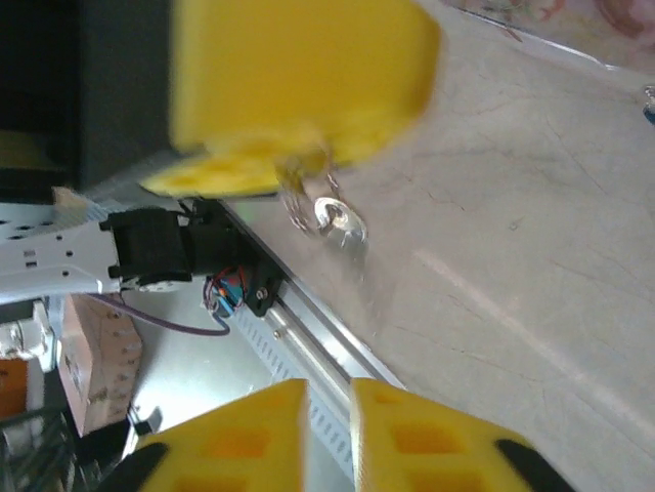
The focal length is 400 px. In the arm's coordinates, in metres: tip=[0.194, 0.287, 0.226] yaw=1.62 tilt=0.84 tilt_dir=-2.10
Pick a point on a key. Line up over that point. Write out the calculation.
Key: at (336, 217)
Where the gripper would land: (563, 290)
Gap right in the picture ≈ -0.192 m
Gap up in the picture ≈ 0.051 m
Picture right, in the arm's axes = (cos(yaw), sin(yaw)) = (cos(1.62), sin(1.62)) = (-0.049, 0.999)
Picture up, in the arm's axes = (-sin(yaw), cos(yaw)) = (-0.999, -0.049)
Move = gap right × picture right + gap up × picture up = -0.192 × (-0.049, 0.999) + 0.051 × (-0.999, -0.049) = (-0.042, -0.194) m
New position = tip + move = (0.194, 0.287) + (-0.042, -0.194) = (0.152, 0.093) m
Distance to move = √((-0.042)² + (-0.194)²) = 0.198 m
Lined up to begin with (within 0.02 m)? 0.198 ≥ 0.02, so no
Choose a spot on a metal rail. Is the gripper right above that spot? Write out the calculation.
Metal rail: at (308, 343)
Where the gripper would land: (563, 290)
Gap right in the picture ≈ -0.237 m
Gap up in the picture ≈ -0.078 m
Picture right, in the arm's axes = (cos(yaw), sin(yaw)) = (cos(1.62), sin(1.62)) = (-0.049, 0.999)
Picture up, in the arm's axes = (-sin(yaw), cos(yaw)) = (-0.999, -0.049)
Move = gap right × picture right + gap up × picture up = -0.237 × (-0.049, 0.999) + (-0.078) × (-0.999, -0.049) = (0.090, -0.233) m
New position = tip + move = (0.194, 0.287) + (0.090, -0.233) = (0.284, 0.054) m
Distance to move = √(0.090² + (-0.233)²) = 0.250 m
Lined up (within 0.02 m)? 0.250 ≥ 0.02, so no
